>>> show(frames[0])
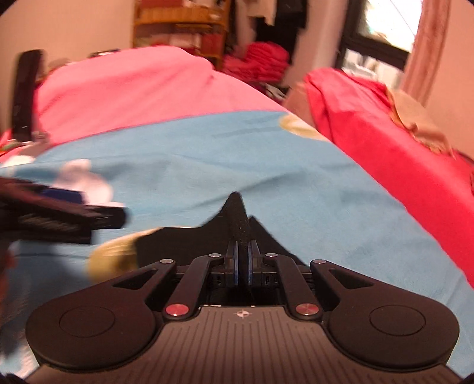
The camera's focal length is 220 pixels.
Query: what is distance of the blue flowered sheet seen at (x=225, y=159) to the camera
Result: Approximately 0.287 m
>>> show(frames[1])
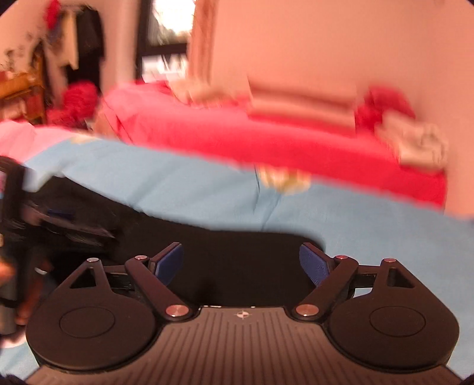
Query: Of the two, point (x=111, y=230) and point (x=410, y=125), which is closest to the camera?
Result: Point (x=111, y=230)
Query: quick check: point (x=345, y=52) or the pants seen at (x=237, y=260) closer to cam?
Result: The pants seen at (x=237, y=260)
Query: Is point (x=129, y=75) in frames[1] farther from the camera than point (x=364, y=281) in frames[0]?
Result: Yes
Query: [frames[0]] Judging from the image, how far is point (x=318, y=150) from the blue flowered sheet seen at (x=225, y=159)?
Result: Approximately 0.156 m
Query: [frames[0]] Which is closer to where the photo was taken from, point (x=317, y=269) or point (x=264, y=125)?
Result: Point (x=317, y=269)
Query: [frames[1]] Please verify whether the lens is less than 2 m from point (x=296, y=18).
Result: Yes
